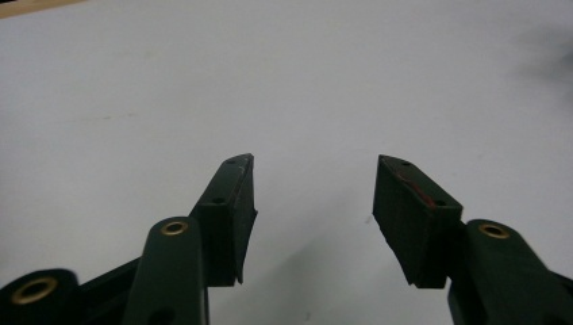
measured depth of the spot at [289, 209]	0.147 m
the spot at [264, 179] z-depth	0.158 m
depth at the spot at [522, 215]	0.150 m
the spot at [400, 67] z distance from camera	0.233 m
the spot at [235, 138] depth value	0.176 m
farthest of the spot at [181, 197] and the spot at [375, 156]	the spot at [375, 156]
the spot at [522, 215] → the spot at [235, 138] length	0.160 m
